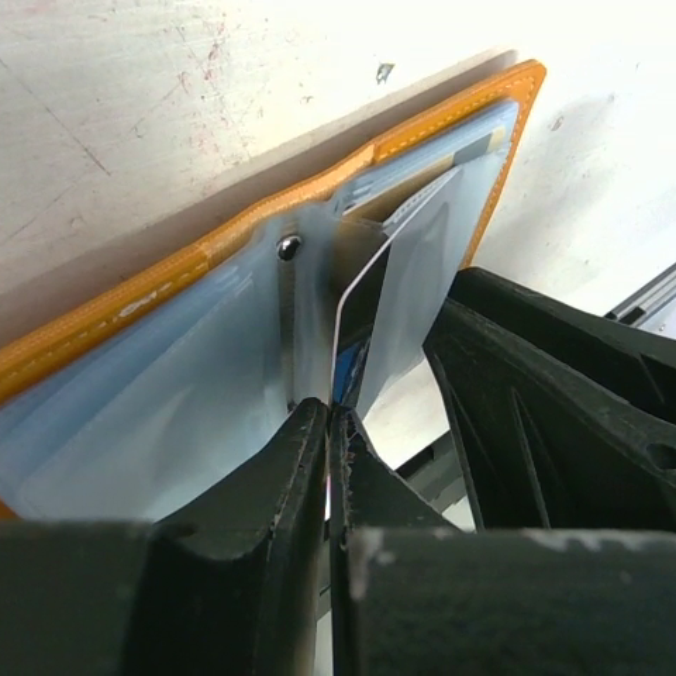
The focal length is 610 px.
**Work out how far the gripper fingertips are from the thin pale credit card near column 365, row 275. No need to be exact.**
Something like 4 centimetres.

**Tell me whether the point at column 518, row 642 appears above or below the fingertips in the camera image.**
In the camera image, the point at column 518, row 642 is below the fingertips.

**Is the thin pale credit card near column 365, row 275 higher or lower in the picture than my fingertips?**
The thin pale credit card near column 365, row 275 is higher in the picture.

